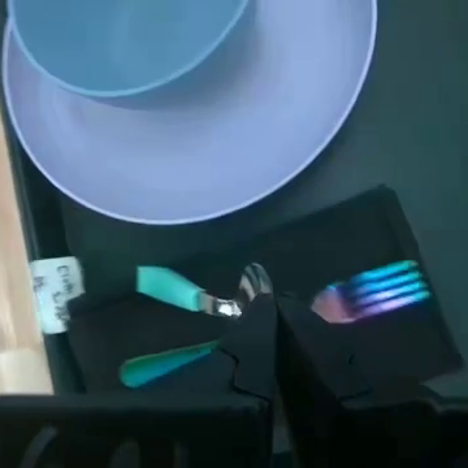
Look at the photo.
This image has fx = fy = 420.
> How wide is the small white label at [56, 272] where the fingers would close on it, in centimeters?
Around 3.1 centimeters.
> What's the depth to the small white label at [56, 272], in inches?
Around 11.4 inches.
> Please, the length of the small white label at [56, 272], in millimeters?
Around 50 millimeters.
